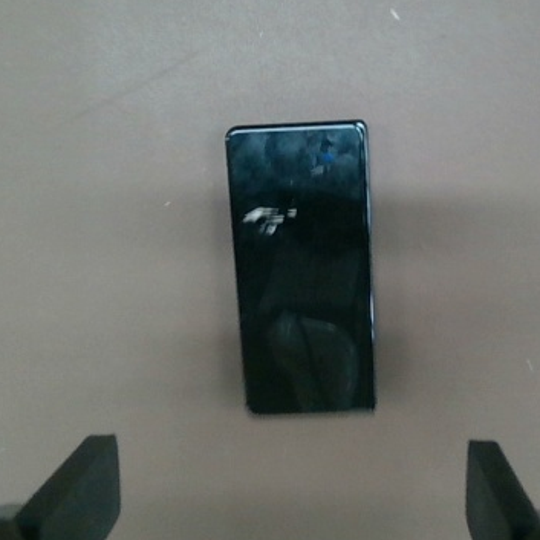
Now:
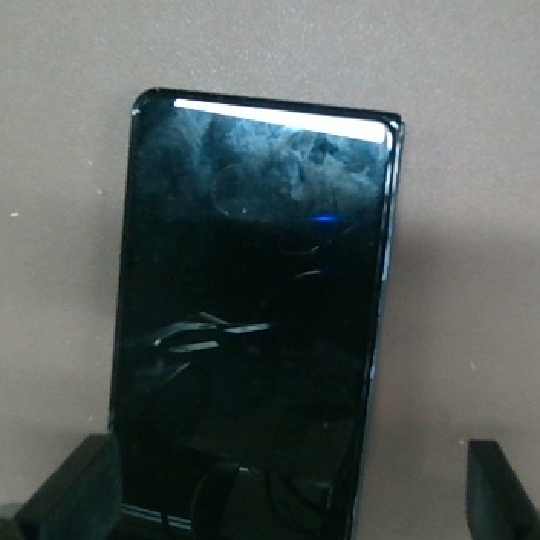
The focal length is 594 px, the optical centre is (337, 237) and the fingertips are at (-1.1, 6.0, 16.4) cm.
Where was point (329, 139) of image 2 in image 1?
[329, 139]
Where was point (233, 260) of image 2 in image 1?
[290, 209]
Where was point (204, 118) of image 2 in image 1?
[263, 138]
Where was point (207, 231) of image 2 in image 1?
[274, 196]
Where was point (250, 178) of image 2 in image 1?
[291, 165]
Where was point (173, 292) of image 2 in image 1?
[262, 230]
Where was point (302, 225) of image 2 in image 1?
[322, 186]
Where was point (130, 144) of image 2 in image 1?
[227, 157]
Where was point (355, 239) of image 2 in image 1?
[350, 188]
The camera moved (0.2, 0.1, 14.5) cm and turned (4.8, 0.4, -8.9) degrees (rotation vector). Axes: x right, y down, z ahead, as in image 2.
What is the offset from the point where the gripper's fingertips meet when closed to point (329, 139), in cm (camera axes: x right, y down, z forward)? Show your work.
Match in image 1: (329, 139)
Lens distortion: small
With the camera's turn undone = (329, 139) rotated by (-4.8, -0.4, 8.9) degrees = (336, 189)
Parallax in y = 189 − 139 = 50 px
Pixels from centre = 189 − 237 = -48 px
Depth = (focal length × move down − pixels from centre × move ahead) / parallax = (594 × 0.1 − (-48) × 14.5) / 50 = (59.4 − (-696)) / 50 = 755.4 / 50 = 15.1 cm
Right of the camera = (x − centre x) × depth / focal length = (329 − 337) × 15.1 / 594 = -0.2 cm
Down from the camera = (y − centre y) × depth / focal length = (139 − 237) × 15.1 / 594 = -2.5 cm
Offset = (right, down, depth) − fingertips = (-0.2, -2.5, 15.1) − (-1.1, 6.0, 16.4) = (0.9, -8.5, -1.3) cm
Would the fingertips close on that exact spot? no
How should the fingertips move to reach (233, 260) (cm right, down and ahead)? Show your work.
Match in image 1: (290, 209)
Lens distortion: small
With the camera's turn undone = (290, 209) rotated by (-4.8, -0.4, 8.9) degrees = (287, 251)
Parallax in x = 287 − 233 = 54 px
Pixels from centre = 287 − 337 = -50 px
Depth = (focal length × move right − pixels from centre × move ahead) / parallax = (594 × 0.2 − (-50) × 14.5) / 54 = (118.8 − (-725)) / 54 = 843.8 / 54 = 15.6 cm
Right of the camera = (x − centre x) × depth / focal length = (233 − 337) × 15.6 / 594 = -2.7 cm
Down from the camera = (y − centre y) × depth / focal length = (260 − 237) × 15.6 / 594 = 0.6 cm
Offset = (right, down, depth) − fingertips = (-2.7, 0.6, 15.6) − (-1.1, 6.0, 16.4) = (-1.6, -5.4, -0.8) cm
Would the fingertips close on that exact spot? no
